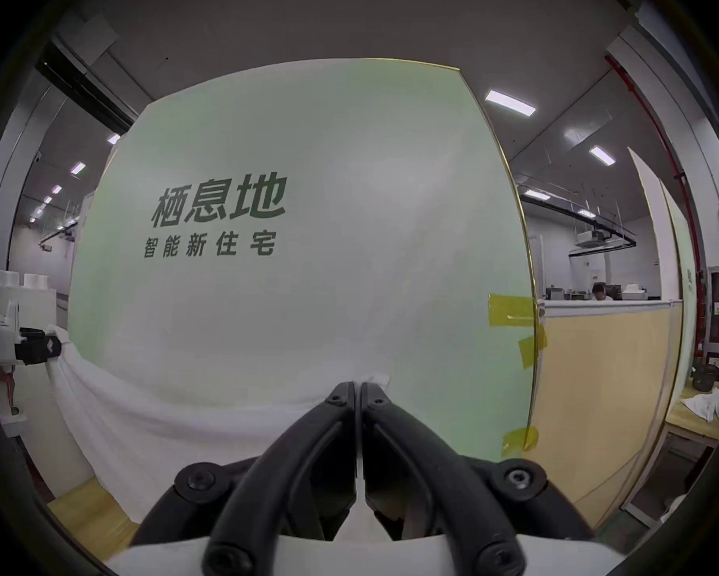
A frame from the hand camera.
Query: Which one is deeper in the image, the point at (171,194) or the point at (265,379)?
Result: the point at (171,194)
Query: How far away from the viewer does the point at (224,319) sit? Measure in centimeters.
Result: 29.6 centimetres
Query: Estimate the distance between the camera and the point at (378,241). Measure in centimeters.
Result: 32.6 centimetres
